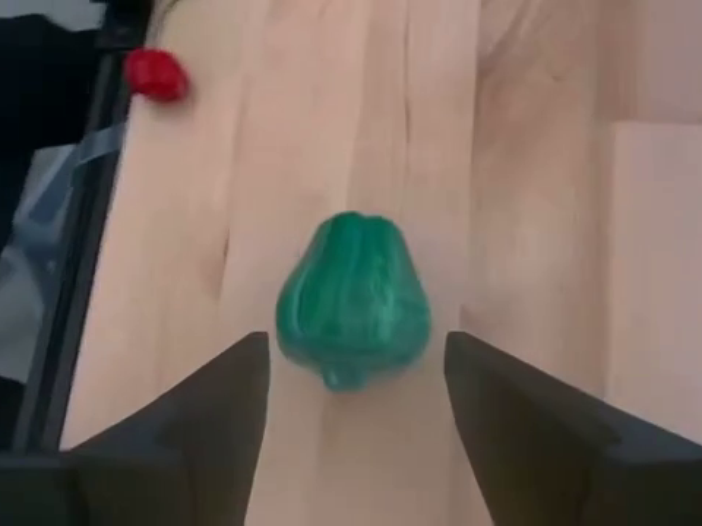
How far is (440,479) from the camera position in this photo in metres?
0.169

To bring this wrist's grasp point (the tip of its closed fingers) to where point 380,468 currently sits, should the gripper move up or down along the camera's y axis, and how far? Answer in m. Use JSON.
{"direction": "down", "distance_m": 0.055}

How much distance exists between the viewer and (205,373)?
8.0 cm

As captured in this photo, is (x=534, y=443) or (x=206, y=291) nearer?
(x=534, y=443)

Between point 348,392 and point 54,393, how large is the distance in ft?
0.401

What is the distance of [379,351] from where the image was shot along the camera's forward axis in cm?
14.2

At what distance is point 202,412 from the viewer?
6.5cm

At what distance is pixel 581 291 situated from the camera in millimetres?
177

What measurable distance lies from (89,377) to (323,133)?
0.140m

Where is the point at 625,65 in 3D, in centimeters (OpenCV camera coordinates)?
(10.8, -7.8, 19.3)

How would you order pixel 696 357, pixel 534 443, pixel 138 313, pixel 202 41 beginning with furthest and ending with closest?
pixel 202 41 → pixel 138 313 → pixel 696 357 → pixel 534 443

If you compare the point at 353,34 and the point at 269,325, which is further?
the point at 353,34

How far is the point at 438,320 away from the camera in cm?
18.0

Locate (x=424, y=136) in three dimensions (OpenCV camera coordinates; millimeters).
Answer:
(30, -51, 195)

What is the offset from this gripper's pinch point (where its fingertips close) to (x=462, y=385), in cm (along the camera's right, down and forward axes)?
(1.9, 0.6, -1.2)

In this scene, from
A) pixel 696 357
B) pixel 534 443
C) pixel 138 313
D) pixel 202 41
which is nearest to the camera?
pixel 534 443

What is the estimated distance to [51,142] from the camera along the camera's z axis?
0.218 meters

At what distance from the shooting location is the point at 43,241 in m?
0.216

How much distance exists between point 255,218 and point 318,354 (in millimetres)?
76

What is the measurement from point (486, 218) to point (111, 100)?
17.5 centimetres

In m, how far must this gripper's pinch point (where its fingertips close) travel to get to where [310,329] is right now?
0.035

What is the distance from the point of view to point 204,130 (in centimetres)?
20.6

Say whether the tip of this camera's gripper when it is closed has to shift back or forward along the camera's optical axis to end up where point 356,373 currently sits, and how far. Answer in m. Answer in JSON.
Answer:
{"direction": "forward", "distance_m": 0.037}

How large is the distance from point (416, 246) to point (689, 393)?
0.105 metres

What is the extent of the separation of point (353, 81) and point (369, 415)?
0.137 meters

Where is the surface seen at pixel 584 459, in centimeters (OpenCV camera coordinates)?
(3.0, 2.5, 6.2)

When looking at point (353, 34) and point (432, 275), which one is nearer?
point (432, 275)
